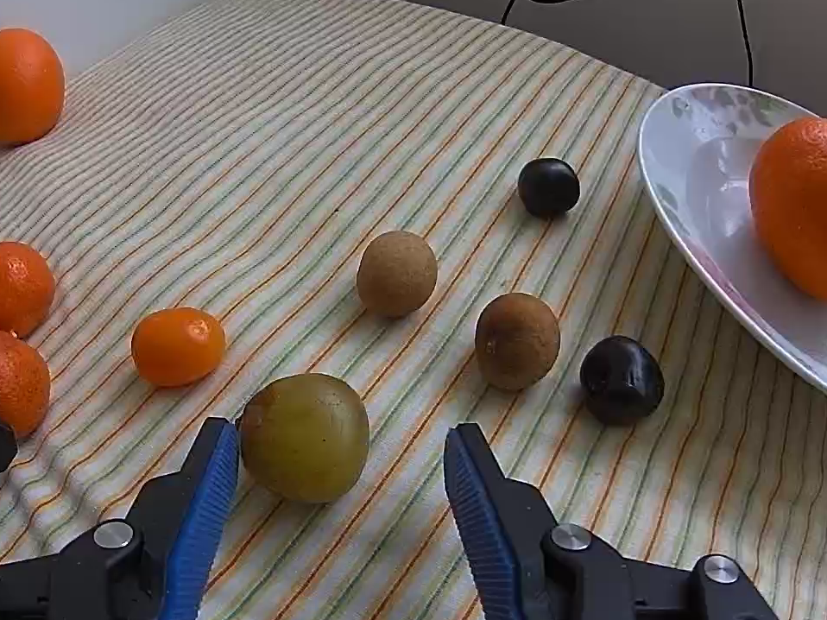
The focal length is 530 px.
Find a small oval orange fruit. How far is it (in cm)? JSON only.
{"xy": [176, 344], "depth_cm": 15.1}
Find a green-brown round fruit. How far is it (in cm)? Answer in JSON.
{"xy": [306, 430], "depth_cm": 10.9}
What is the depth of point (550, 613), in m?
0.063
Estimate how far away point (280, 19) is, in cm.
33.1
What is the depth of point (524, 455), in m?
0.135
